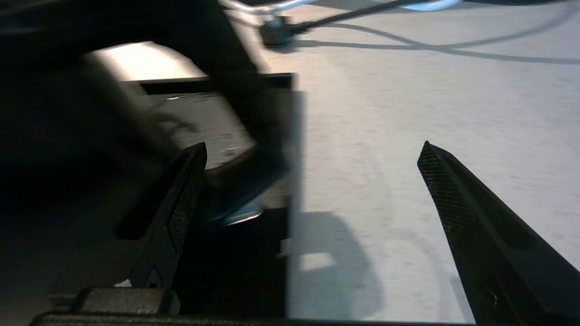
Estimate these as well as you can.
Which one is less deep in the scene, the point at (393, 241) or the point at (567, 80)?
[A] the point at (393, 241)
[B] the point at (567, 80)
=> [A]
closer to camera: the point at (487, 66) or the point at (319, 231)?
[A] the point at (487, 66)
[B] the point at (319, 231)
=> [B]
Tell me which of the point at (313, 119) and the point at (390, 192) sits nearer to the lens.
[A] the point at (390, 192)
[B] the point at (313, 119)
=> [A]
how far away is the point at (378, 64) from the camera in this shot
[A] 30.0 cm
[B] 16.8 cm
[C] 53.6 cm
[D] 9.4 cm
=> [A]
